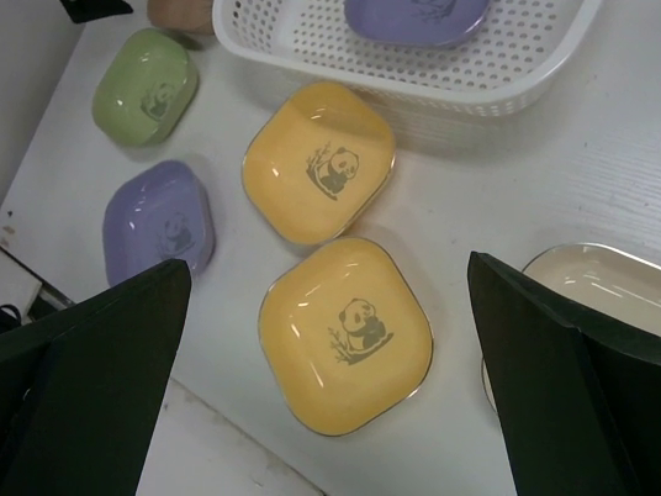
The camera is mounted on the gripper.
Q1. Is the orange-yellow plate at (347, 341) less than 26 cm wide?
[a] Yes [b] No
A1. a

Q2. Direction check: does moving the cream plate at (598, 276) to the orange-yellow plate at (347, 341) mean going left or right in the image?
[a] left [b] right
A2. a

